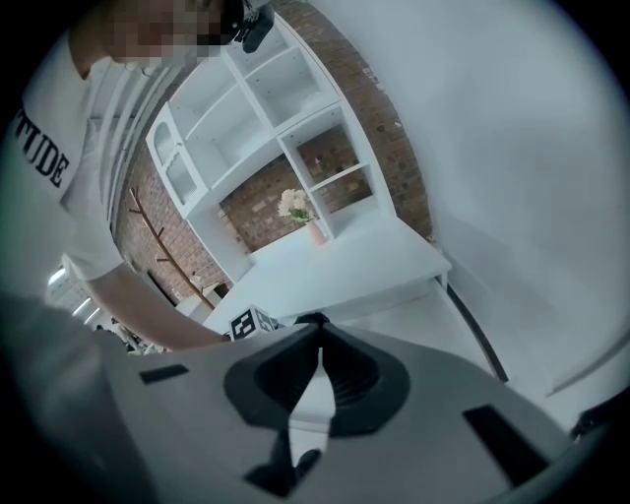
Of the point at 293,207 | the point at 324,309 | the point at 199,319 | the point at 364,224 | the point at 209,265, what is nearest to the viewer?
the point at 324,309

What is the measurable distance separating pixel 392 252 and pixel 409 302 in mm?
150

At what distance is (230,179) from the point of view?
636 millimetres

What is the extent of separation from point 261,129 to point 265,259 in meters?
0.80

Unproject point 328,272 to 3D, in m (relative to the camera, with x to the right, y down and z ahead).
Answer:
(0.029, 0.072, 0.495)

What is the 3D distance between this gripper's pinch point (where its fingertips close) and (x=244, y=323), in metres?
0.20

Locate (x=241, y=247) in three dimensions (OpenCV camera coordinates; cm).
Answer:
(-62.5, -2.7, 111.1)

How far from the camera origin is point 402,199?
0.83 m

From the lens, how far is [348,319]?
38.1 cm

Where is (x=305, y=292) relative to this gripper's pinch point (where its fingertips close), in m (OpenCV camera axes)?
(-0.037, 0.080, 0.352)

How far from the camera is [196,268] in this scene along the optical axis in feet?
4.33

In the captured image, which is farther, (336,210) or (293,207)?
(336,210)

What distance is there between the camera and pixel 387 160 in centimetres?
73.6

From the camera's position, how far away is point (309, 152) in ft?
2.46

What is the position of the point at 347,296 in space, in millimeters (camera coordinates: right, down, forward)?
(70, 114, 356)

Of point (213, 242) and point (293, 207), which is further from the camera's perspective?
point (213, 242)

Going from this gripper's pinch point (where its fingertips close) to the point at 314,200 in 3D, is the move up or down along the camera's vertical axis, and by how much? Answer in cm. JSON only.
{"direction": "up", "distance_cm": 25.8}

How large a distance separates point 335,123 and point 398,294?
0.76 meters

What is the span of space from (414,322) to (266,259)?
0.92m

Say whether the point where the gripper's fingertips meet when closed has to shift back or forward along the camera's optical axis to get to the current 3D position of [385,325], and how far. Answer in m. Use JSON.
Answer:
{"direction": "forward", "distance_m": 0.215}

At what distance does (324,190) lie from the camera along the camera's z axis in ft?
2.81

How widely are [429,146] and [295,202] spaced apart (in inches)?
27.33

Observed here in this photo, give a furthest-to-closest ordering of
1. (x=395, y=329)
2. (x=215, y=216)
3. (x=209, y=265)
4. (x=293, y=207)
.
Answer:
(x=209, y=265) > (x=215, y=216) > (x=293, y=207) > (x=395, y=329)

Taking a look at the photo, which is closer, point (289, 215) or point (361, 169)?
point (289, 215)

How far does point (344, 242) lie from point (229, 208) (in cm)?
87.3

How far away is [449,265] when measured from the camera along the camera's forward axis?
26.9 cm

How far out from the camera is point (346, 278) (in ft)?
1.39
